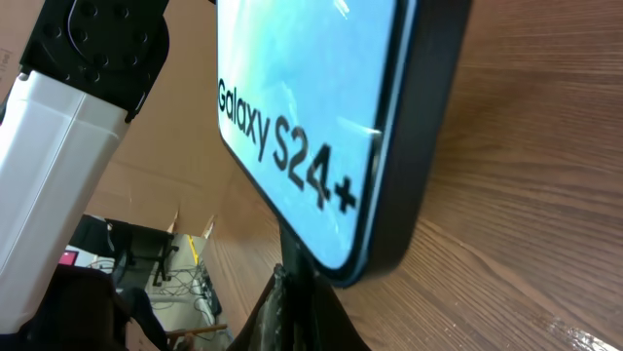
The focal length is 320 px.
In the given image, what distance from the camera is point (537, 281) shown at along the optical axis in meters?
0.300

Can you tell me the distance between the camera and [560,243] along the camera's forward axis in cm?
29.6

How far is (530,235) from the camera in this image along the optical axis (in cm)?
31.6

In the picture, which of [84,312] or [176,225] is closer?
[84,312]

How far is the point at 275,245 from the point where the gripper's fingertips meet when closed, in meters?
0.580

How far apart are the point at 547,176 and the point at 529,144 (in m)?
0.042

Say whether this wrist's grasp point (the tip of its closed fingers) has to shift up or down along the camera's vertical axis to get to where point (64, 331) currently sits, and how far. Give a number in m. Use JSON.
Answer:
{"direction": "down", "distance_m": 0.085}

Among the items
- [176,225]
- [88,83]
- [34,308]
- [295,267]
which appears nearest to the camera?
[295,267]

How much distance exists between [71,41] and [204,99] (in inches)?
27.31

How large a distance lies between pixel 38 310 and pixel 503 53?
1.790ft

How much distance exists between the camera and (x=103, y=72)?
173 millimetres

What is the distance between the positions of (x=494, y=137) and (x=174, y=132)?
0.731 m

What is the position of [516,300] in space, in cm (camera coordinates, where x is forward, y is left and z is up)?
(30.8, -20.5, -12.5)

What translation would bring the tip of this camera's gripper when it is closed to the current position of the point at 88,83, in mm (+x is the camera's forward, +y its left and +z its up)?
(78, 122, 85)

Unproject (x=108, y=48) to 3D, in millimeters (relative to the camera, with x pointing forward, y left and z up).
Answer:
(167, 107, 67)

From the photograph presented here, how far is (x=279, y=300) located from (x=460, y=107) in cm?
42.2

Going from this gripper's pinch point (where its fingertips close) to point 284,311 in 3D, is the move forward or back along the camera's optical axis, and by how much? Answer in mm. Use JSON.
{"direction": "back", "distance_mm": 25}

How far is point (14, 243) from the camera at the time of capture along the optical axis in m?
0.195

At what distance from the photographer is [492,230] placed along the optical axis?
0.344 metres

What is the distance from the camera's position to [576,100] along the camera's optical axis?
321 mm

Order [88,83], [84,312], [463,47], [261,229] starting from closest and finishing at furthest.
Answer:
[88,83]
[84,312]
[463,47]
[261,229]

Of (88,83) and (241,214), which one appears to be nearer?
(88,83)

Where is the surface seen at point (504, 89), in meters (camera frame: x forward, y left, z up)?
(0.382, -0.239, 0.103)

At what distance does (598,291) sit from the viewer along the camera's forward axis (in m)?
0.267

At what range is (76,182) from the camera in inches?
7.70

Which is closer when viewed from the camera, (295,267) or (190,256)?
(295,267)

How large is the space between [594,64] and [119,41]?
42.2 centimetres
